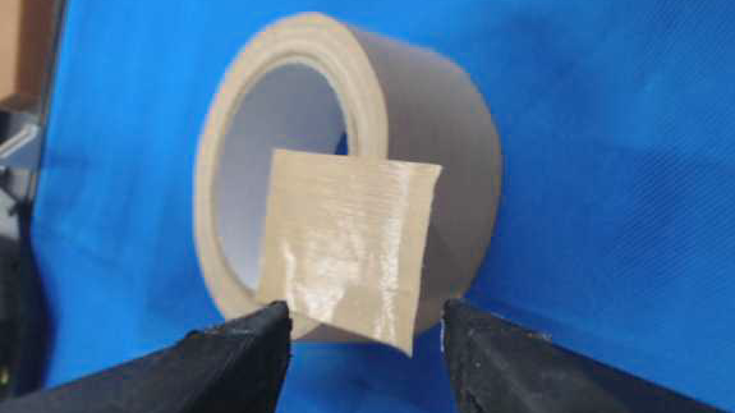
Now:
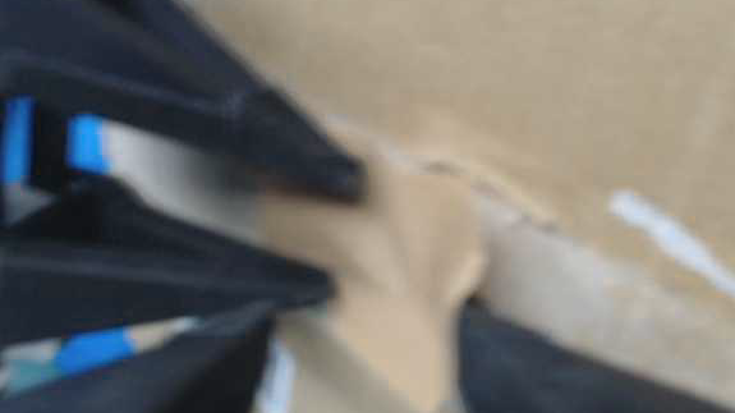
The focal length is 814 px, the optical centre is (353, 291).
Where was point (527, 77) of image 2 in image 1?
out of view
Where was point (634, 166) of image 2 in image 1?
out of view
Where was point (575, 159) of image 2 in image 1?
out of view
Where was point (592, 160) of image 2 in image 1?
out of view
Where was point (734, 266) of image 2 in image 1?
out of view
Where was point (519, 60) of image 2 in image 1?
out of view
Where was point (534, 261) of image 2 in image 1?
out of view
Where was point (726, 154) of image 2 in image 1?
out of view
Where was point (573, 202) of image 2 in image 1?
out of view
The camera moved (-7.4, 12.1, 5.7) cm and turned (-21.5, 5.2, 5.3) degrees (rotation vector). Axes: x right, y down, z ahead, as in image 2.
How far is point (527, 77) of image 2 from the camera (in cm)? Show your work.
Same point in image 1: out of view, so can't triangulate
Depth: about 15.5 cm
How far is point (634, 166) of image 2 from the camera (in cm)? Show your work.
Same point in image 1: out of view, so can't triangulate
Depth: about 14.4 cm
